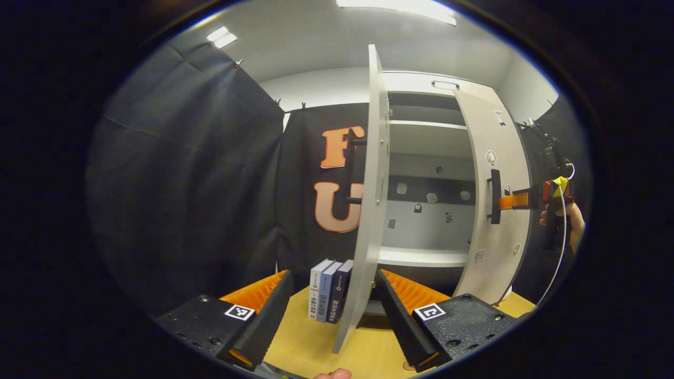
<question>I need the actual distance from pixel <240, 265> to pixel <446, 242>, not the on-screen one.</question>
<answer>around 0.973 m</answer>
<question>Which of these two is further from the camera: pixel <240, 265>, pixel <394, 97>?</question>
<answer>pixel <240, 265></answer>
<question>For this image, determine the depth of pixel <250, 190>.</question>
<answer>around 0.818 m</answer>
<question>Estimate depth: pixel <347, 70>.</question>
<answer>around 1.472 m</answer>
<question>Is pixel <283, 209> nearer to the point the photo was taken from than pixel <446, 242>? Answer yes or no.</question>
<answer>no</answer>
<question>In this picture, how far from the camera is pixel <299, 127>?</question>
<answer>around 1.134 m</answer>
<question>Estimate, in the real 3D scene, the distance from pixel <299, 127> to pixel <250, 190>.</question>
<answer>around 0.642 m</answer>
